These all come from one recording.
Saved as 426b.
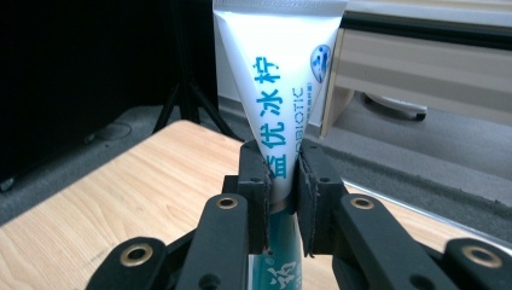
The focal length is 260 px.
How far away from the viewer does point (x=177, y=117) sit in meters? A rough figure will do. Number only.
1.7
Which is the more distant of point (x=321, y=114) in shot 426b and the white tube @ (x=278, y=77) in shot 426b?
point (x=321, y=114) in shot 426b
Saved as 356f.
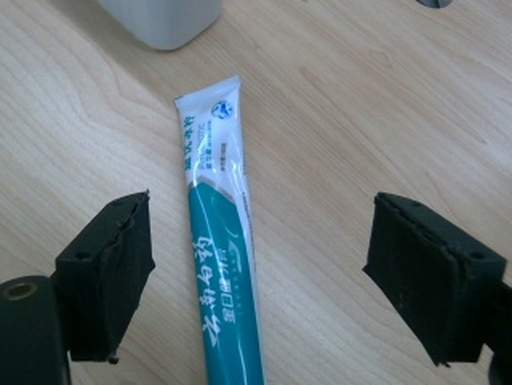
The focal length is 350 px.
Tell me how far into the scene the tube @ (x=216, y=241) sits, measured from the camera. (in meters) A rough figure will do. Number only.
0.2
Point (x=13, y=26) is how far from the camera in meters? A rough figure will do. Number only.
0.2
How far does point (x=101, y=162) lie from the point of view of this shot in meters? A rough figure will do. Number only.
0.2
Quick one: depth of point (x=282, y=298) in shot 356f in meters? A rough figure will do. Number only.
0.2
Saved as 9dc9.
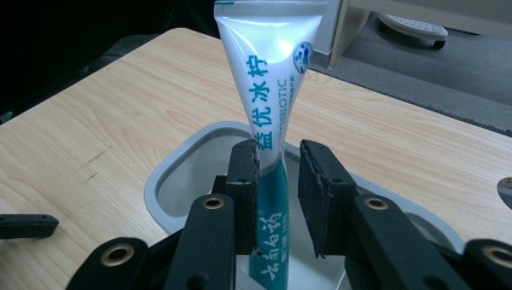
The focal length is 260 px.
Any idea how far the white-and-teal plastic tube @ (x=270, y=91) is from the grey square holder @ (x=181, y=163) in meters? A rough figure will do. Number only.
0.1
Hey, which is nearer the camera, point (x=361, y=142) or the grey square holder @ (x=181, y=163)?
grey square holder @ (x=181, y=163)
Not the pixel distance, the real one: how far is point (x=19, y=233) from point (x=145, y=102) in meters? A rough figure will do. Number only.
0.2
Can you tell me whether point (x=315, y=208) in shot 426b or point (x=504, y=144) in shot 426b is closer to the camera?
point (x=315, y=208) in shot 426b
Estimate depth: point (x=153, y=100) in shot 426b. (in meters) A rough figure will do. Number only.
1.7
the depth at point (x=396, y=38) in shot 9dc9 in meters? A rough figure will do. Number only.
1.6
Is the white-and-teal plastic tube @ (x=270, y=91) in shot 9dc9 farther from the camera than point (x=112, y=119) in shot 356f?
no
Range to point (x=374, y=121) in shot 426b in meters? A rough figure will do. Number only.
1.6
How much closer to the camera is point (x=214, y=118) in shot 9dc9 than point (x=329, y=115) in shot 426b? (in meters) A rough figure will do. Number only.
1.2
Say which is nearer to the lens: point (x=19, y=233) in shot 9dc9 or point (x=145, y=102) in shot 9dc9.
point (x=19, y=233) in shot 9dc9
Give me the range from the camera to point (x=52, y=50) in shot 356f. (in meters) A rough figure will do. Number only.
0.2
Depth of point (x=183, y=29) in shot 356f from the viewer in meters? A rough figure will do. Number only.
0.2
